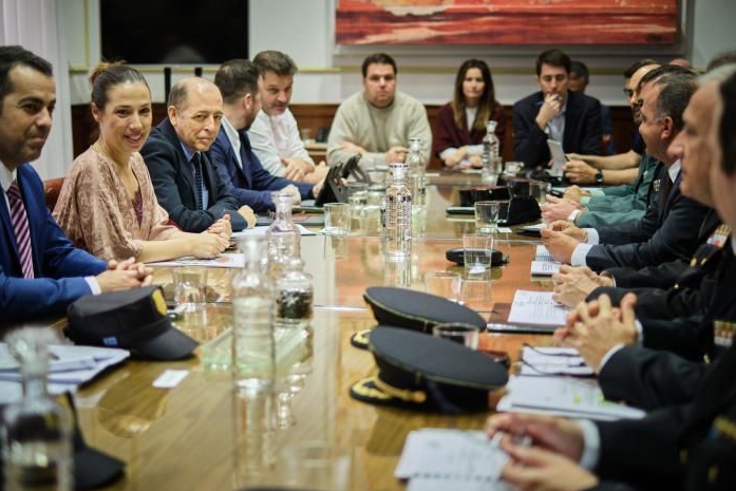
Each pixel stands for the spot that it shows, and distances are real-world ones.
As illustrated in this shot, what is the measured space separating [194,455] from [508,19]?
7.12 meters

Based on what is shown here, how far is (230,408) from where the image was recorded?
170 cm

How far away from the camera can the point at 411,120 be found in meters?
7.21

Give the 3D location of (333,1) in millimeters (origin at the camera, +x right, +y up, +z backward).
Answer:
(-285, 1993, -8338)

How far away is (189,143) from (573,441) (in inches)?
116

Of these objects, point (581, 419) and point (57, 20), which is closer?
point (581, 419)

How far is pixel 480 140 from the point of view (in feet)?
24.7

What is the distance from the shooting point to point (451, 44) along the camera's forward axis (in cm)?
828

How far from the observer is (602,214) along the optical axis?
415 centimetres

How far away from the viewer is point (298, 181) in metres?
5.66

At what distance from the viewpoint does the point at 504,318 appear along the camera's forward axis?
91.9 inches

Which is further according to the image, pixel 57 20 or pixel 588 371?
pixel 57 20

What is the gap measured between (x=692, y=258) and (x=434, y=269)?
0.75m

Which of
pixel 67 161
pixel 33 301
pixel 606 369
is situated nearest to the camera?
pixel 606 369

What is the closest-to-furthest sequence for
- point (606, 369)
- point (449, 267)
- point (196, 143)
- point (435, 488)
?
point (435, 488), point (606, 369), point (449, 267), point (196, 143)

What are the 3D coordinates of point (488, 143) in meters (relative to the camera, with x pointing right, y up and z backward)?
(0.71, 0.61, -6.06)

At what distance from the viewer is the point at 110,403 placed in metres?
1.72

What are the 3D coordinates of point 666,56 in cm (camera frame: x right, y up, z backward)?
(240, 152, -825)

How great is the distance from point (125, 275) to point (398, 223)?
124cm

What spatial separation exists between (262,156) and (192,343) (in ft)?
12.3

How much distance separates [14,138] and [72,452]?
4.74ft

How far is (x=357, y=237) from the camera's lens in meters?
3.77

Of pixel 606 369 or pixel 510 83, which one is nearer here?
pixel 606 369
